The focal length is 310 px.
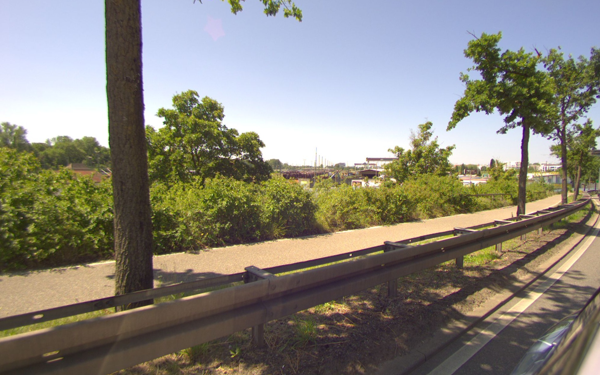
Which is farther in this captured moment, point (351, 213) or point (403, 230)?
point (351, 213)

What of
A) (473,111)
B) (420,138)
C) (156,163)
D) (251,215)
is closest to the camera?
(251,215)

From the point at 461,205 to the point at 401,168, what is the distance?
6.05 m

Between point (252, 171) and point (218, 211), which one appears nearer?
point (218, 211)

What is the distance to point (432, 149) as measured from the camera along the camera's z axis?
1781cm

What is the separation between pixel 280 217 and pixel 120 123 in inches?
226

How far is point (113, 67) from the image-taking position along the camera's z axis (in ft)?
7.42

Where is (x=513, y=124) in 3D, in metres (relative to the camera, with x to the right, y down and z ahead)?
(7.17, -2.05, 10.67)

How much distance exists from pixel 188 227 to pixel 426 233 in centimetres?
615

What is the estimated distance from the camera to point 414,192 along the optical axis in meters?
11.6

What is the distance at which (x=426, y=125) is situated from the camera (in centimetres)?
1963

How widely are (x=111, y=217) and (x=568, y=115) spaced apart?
2352 cm

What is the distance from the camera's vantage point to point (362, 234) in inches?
314

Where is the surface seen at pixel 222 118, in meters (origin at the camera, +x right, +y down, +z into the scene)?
(-3.52, -3.02, 14.23)

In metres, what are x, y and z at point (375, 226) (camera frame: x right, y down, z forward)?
(2.23, 1.11, 9.42)

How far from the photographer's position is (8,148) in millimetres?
5557

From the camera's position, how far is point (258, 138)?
14.1m

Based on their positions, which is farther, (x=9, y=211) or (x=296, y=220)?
(x=296, y=220)

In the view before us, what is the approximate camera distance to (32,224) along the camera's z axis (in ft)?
14.7

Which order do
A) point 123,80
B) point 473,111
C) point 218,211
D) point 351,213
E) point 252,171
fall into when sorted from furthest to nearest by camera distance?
point 252,171
point 473,111
point 351,213
point 218,211
point 123,80

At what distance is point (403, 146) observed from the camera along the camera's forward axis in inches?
771

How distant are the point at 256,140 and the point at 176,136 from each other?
3773mm

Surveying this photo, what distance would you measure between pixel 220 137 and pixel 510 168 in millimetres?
35462
